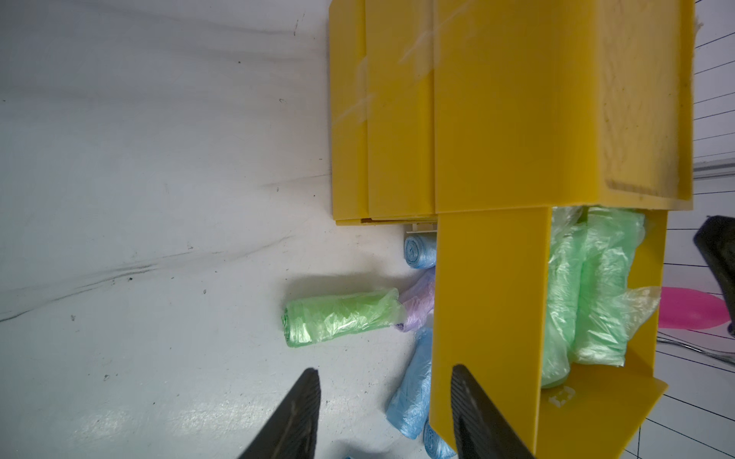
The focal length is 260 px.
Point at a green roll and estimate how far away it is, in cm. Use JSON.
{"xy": [317, 318], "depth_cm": 23.3}
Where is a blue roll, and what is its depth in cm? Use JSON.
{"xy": [419, 246], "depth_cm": 29.7}
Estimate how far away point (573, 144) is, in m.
0.09
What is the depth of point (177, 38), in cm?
20.0
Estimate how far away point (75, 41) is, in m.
0.17
